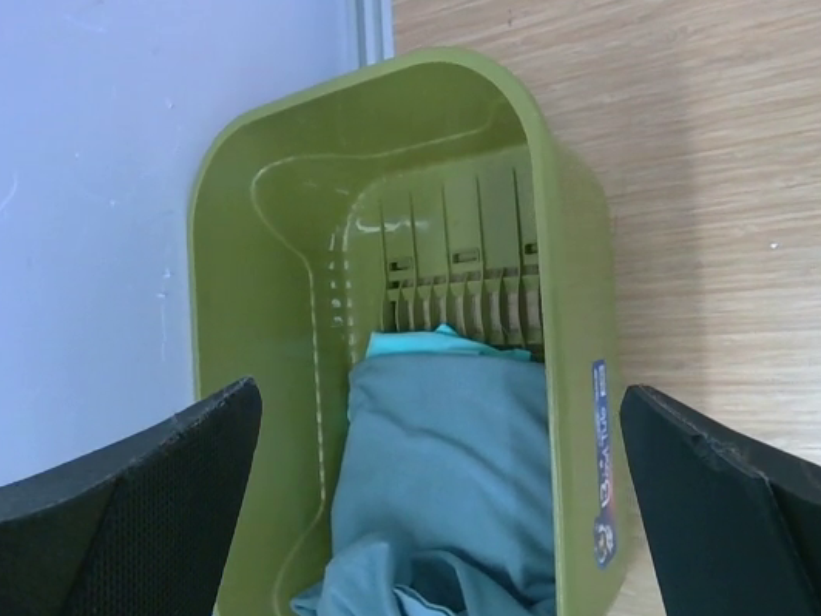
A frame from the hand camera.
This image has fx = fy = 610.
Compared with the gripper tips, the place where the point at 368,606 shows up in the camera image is lower.
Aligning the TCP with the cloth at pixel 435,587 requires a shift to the left.
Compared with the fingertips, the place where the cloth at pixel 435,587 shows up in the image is lower.
